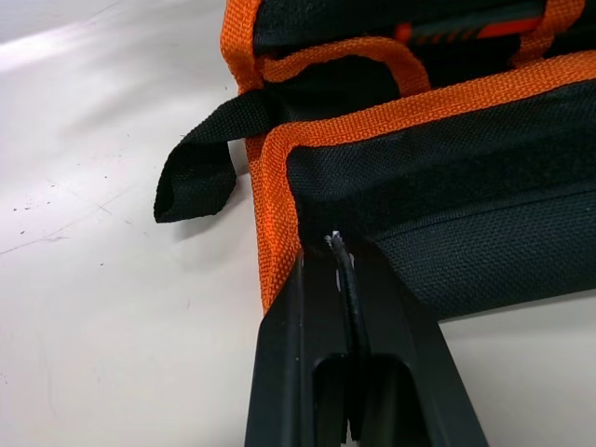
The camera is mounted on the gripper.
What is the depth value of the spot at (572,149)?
about 10 centimetres

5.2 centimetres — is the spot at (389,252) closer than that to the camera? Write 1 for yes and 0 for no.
0

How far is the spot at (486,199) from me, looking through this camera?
about 10 centimetres

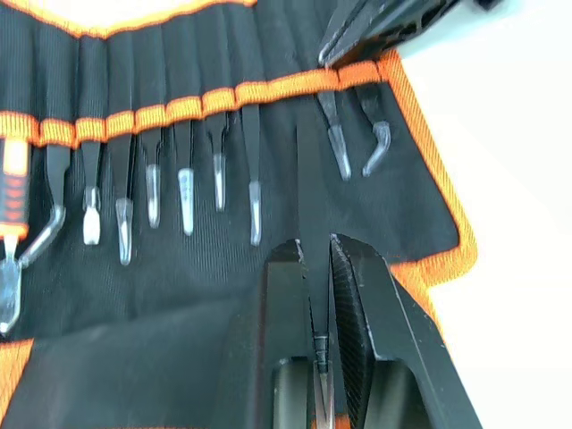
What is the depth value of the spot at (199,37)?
about 17 centimetres

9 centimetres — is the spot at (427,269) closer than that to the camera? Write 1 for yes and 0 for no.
0

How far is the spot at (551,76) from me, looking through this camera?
about 15 centimetres

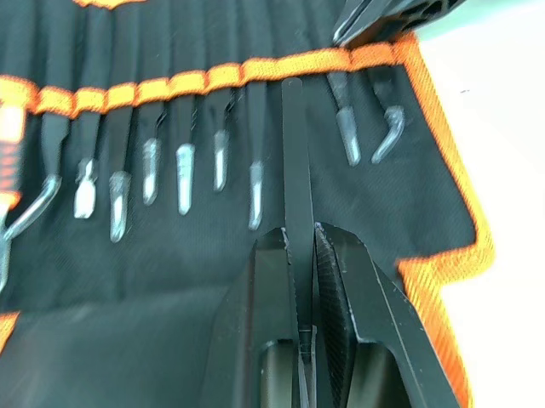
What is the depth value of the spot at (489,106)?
about 13 centimetres

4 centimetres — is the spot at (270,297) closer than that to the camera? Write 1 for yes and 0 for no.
0

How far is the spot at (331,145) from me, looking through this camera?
about 13 centimetres

